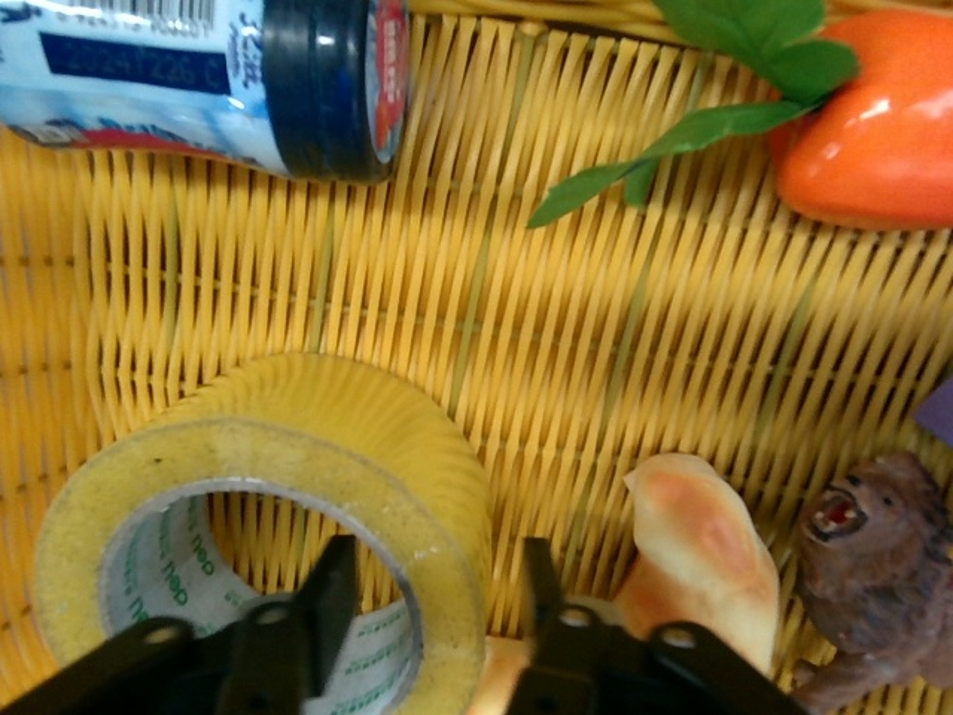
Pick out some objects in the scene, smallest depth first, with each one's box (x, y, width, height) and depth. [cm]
1. blue plastic bottle: [0, 0, 408, 182]; 10.6 cm
2. orange toy vegetable: [770, 10, 183, 219]; 11.2 cm
3. yellow tape roll: [36, 355, 454, 360]; 13.9 cm
4. brown bear figurine: [792, 453, 161, 261]; 14.4 cm
5. toy bread: [615, 454, 164, 219]; 15.0 cm
6. toy bread: [466, 636, 64, 79]; 18.2 cm

